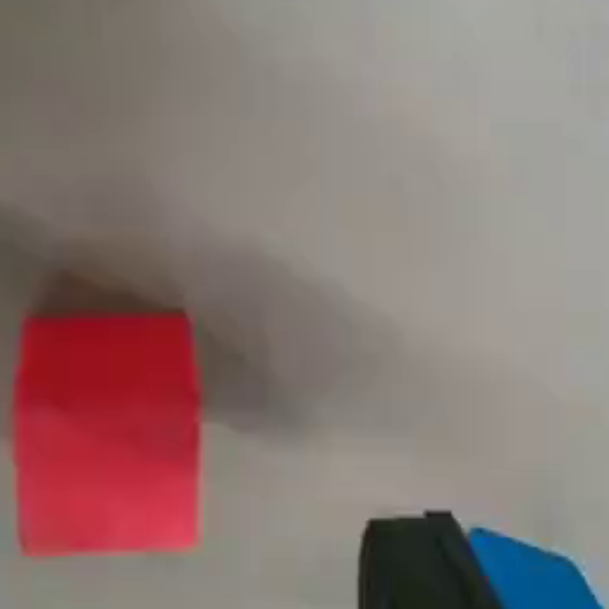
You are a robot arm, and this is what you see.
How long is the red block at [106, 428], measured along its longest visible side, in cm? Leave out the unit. 4.8
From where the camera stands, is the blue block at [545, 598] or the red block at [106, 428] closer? red block
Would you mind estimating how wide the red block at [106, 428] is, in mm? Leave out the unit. 34
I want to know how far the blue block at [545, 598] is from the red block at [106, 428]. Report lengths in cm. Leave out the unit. 12.9
